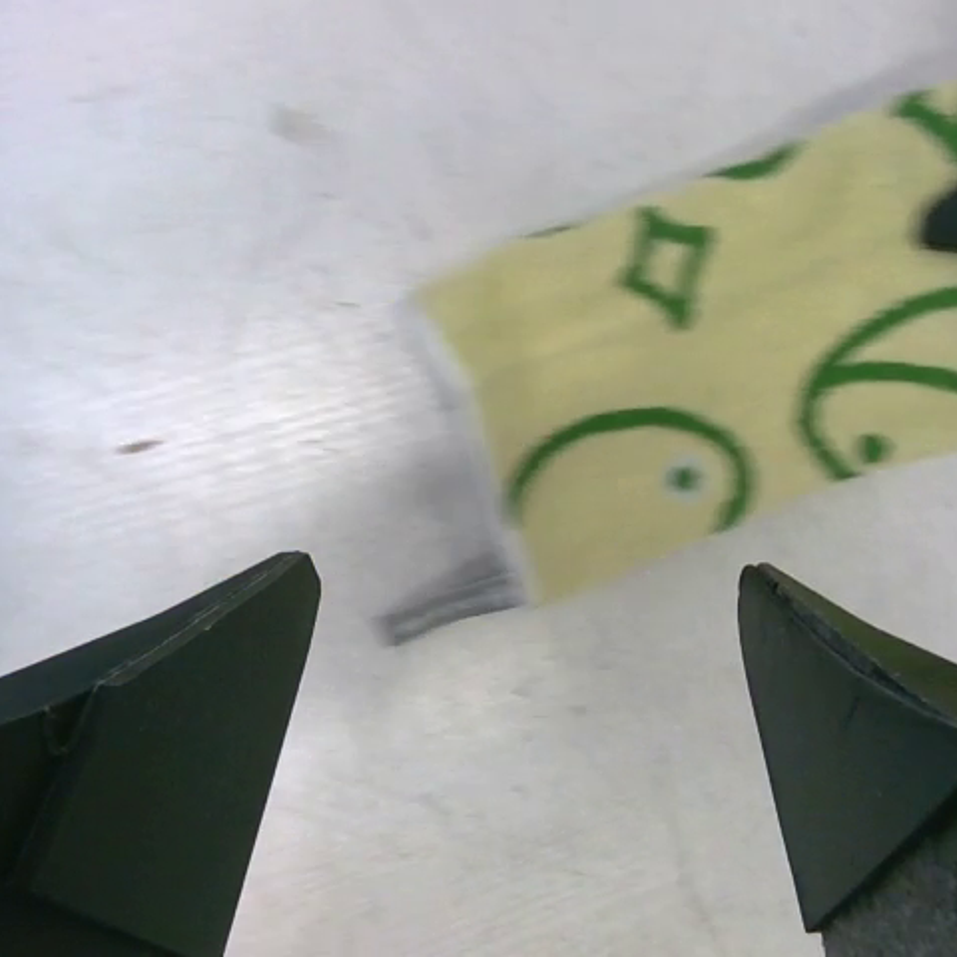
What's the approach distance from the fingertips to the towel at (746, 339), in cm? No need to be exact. 16 cm
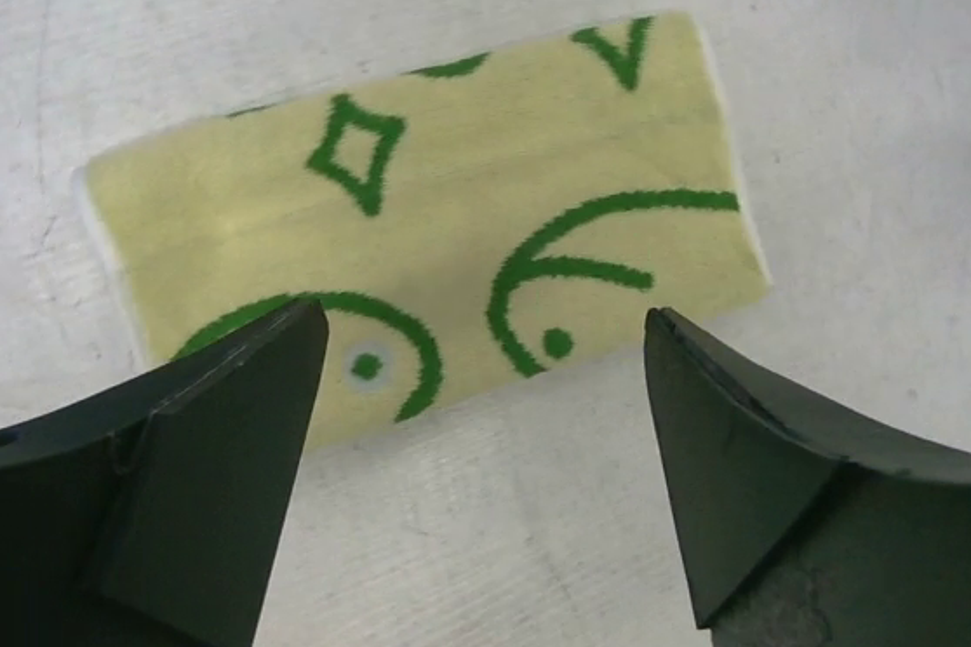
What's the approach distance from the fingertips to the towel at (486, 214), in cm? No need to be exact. 10 cm
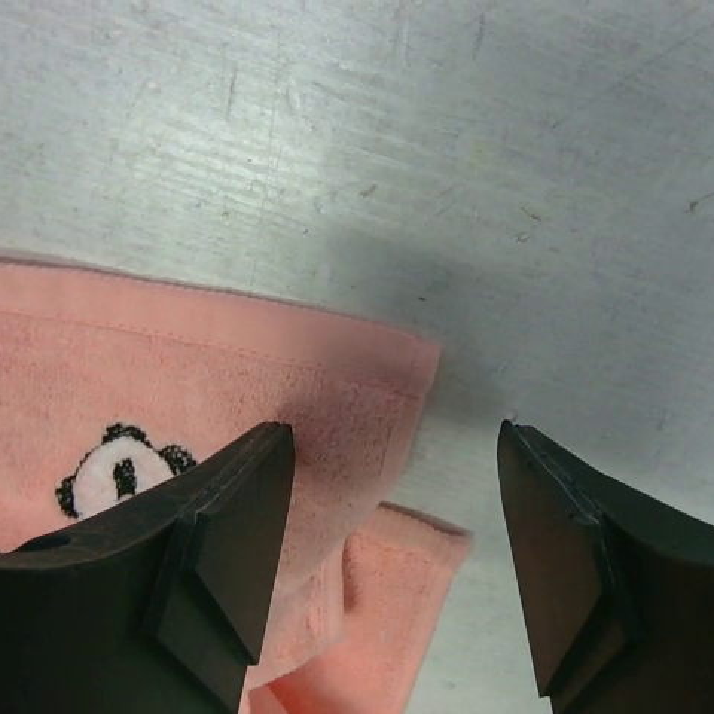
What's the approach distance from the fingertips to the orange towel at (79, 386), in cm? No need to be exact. 2 cm
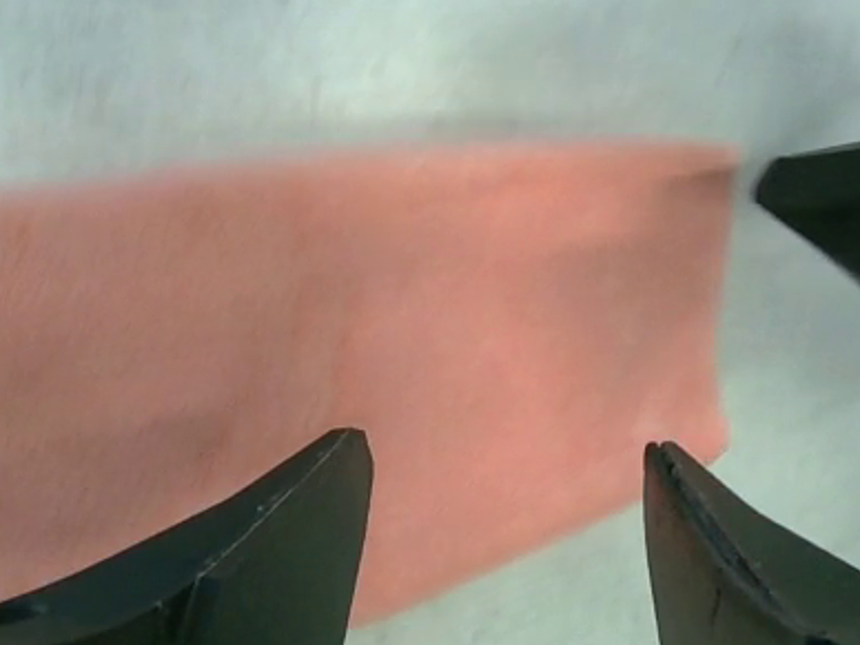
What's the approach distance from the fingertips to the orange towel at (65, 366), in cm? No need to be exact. 4 cm
